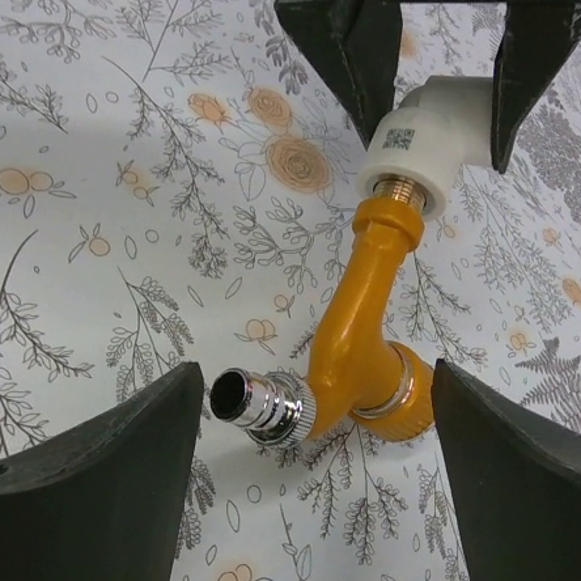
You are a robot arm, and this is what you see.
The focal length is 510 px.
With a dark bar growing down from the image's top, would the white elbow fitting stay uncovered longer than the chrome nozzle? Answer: no
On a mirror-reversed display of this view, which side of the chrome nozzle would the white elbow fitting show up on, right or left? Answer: left
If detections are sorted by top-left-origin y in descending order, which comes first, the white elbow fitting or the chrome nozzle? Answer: the chrome nozzle
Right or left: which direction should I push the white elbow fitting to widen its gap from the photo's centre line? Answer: right
